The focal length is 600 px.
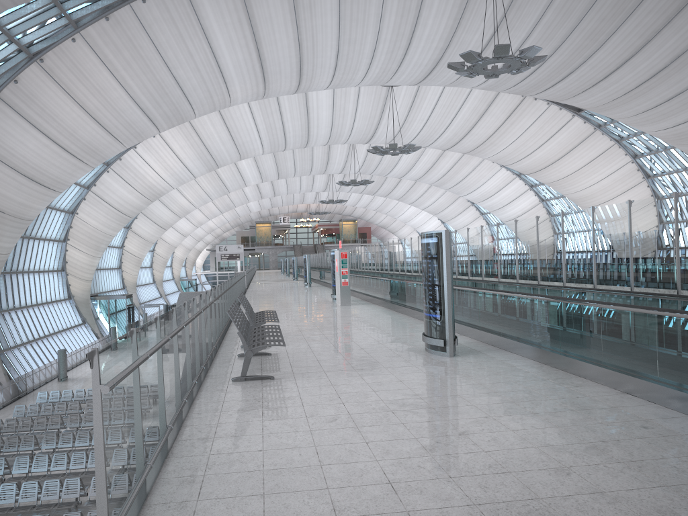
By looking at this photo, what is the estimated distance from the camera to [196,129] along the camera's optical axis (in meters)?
44.0

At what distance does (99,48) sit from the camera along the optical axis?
2524 cm

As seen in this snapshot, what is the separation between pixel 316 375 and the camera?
7773mm

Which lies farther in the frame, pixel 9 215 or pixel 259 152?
pixel 259 152

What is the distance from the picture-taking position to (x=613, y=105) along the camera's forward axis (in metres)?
36.2

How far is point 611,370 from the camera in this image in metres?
6.44

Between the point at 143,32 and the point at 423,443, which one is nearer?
the point at 423,443

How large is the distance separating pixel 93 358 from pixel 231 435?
2.33 m

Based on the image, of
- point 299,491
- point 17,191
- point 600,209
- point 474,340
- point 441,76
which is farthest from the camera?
point 441,76

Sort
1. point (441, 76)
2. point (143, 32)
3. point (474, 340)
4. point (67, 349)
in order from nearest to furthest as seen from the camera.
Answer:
point (474, 340) < point (143, 32) < point (441, 76) < point (67, 349)

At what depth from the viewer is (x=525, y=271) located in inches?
477

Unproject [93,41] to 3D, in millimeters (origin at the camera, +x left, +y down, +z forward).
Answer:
(10456, -9025, 24894)

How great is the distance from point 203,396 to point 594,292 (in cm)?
602

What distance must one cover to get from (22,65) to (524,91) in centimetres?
2740

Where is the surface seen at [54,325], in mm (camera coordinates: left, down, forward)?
(20227, 4711, 41570)

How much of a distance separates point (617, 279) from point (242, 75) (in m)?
24.9

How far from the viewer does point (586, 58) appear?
31599mm

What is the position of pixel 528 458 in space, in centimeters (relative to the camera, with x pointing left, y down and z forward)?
(-134, 146, 432)

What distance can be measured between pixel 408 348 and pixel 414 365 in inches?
61.2

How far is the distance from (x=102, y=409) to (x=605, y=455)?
11.3ft

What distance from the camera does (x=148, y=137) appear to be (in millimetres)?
33450

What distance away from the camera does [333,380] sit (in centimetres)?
738
